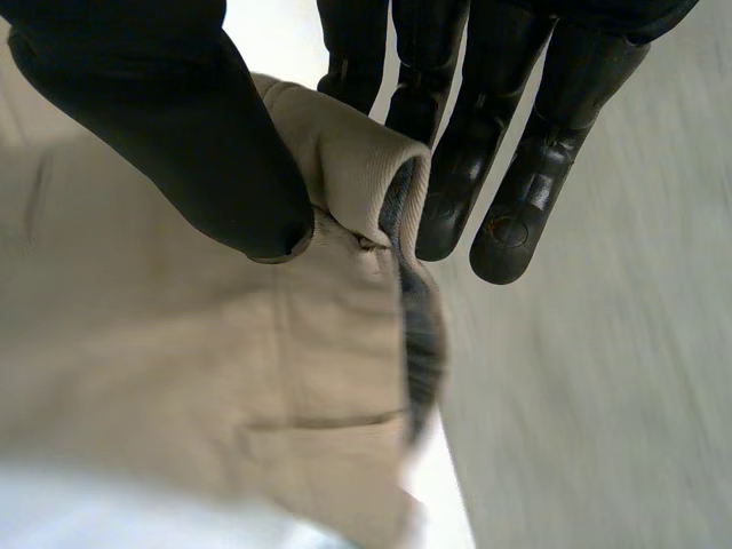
> Of the two, pixel 711,343 and pixel 461,517, which one is farther back?
pixel 461,517
> Straight-line distance, pixel 444,525 to pixel 604,413?
roughly 0.24 m
> How far does the camera sit from pixel 444,525?
roughly 0.54 m
